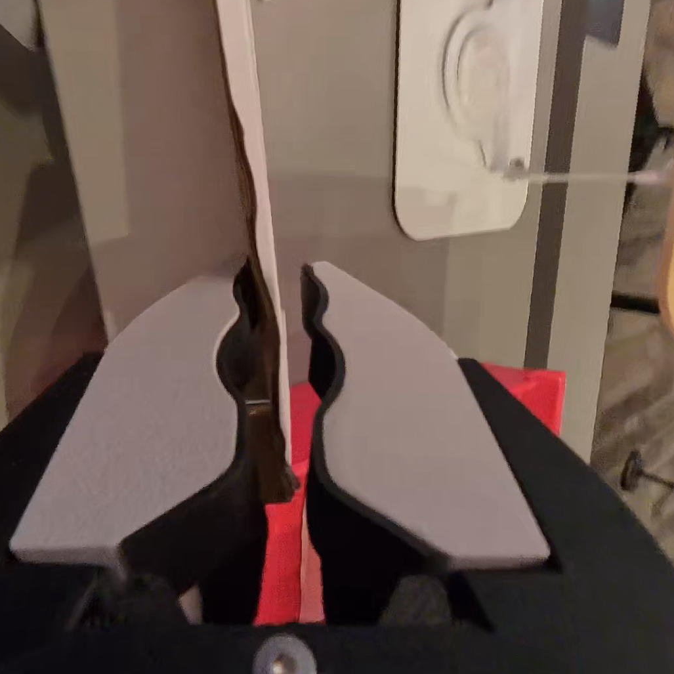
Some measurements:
(1) What's farther from the viewpoint: the point at (329, 547) or the point at (568, 149)?
Solution: the point at (568, 149)
(2) What's the straight distance from the point at (371, 269) over to the point at (568, 149)?
Solution: approximately 288 millimeters
(3) how far apart the point at (329, 547) and the point at (534, 168)
Solution: approximately 483 millimeters
